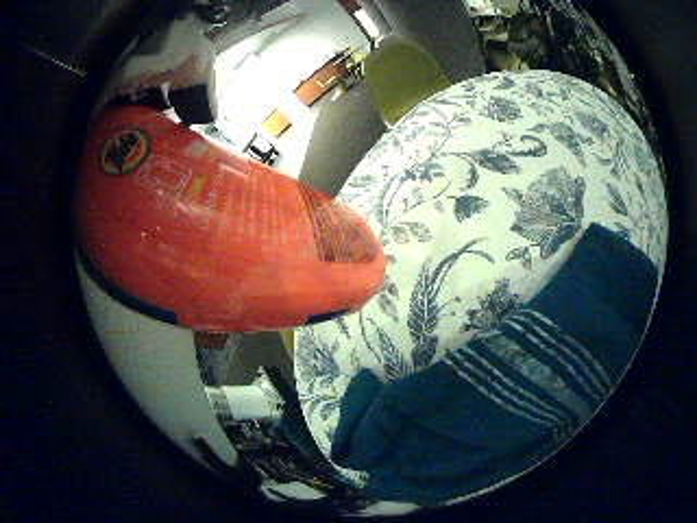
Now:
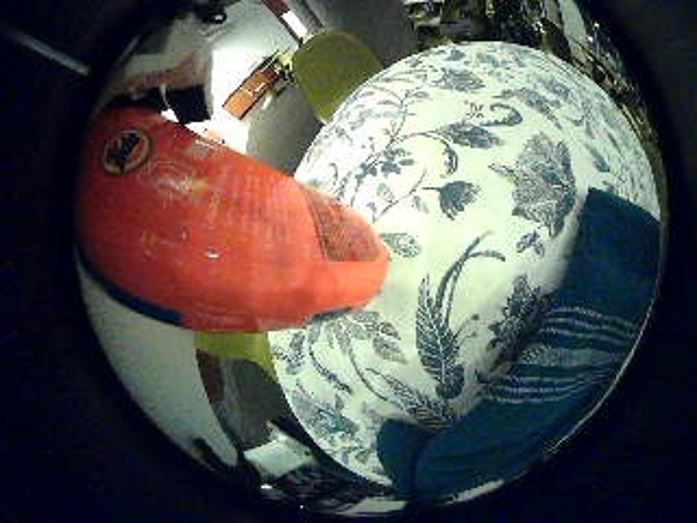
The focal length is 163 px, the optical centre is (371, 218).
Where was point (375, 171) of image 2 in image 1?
[415, 177]
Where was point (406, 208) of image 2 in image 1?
[429, 207]
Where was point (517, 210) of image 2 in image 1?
[515, 226]
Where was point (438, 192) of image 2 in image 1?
[455, 201]
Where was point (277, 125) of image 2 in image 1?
[346, 117]
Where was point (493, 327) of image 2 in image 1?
[469, 313]
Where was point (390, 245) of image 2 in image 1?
[412, 230]
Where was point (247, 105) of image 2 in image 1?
[317, 94]
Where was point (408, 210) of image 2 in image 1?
[430, 209]
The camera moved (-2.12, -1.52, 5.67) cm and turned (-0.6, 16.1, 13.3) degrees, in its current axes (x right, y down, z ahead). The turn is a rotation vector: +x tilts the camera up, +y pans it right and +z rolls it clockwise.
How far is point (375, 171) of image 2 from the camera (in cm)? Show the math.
Same point in image 1: (415, 177)
Lens distortion: small
With the camera's turn undone = (415, 177) rotated by (0.6, -16.1, -13.3) degrees = (358, 173)
Shift in x = 358 - 375 = -17 px
Pixels from centre = 358 - 371 = -13 px
Depth = (focal length * move right - pixels from centre * move ahead) / shift = (163 * (-2.12) - (-13) * 5.67) / (-17) = (-345.56 - (-73.71)) / (-17) = -271.85 / (-17) = 16.0 cm
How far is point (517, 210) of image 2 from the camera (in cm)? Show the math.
Same point in image 1: (515, 226)
Lens distortion: too large to triangulate
Estimated depth: about 10.7 cm
